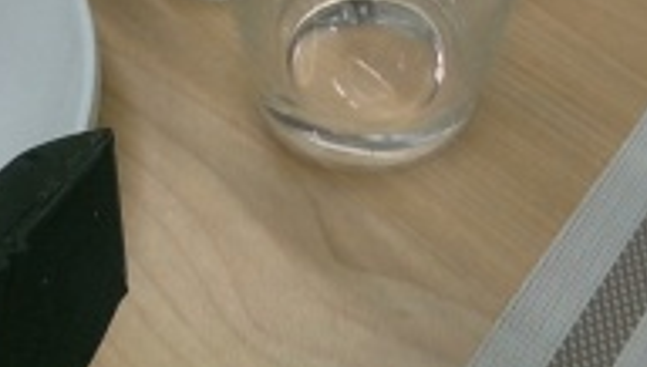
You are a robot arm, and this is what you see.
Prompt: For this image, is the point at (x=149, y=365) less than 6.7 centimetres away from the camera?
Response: no

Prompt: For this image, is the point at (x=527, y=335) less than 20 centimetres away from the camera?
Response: yes

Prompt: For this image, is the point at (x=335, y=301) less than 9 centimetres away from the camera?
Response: no

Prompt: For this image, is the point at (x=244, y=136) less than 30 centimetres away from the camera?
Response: yes

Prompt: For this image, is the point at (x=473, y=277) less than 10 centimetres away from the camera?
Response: no

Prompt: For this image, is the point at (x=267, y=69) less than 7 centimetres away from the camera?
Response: no

